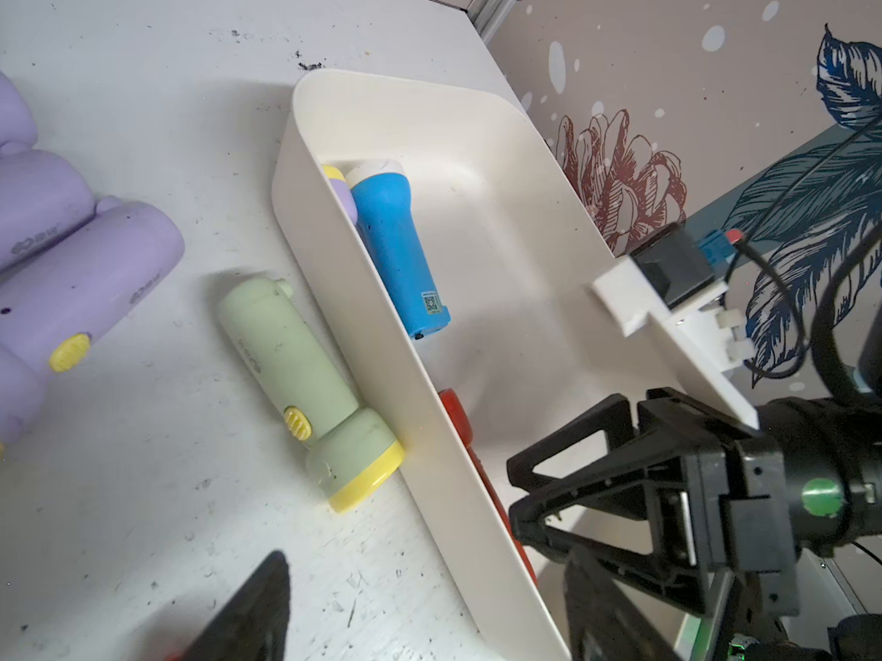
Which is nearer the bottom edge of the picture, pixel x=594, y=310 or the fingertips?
The fingertips.
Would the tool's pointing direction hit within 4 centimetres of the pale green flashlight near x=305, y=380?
No.
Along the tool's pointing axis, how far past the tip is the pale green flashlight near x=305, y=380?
11.2 centimetres.
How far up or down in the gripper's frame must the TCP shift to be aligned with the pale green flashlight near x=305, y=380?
2.6 centimetres down.
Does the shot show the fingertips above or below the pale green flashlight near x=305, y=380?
Below.
